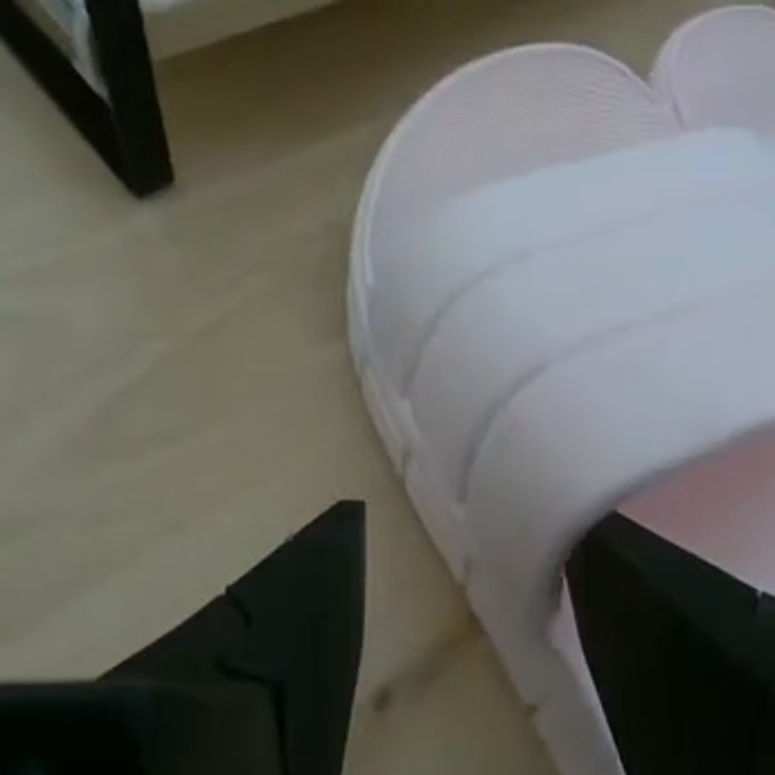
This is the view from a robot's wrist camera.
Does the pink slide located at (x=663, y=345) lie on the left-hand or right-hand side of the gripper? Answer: right
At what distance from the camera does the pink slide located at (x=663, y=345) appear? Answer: roughly 0.108 metres
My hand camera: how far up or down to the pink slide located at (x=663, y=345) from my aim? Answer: up by 0.028 metres
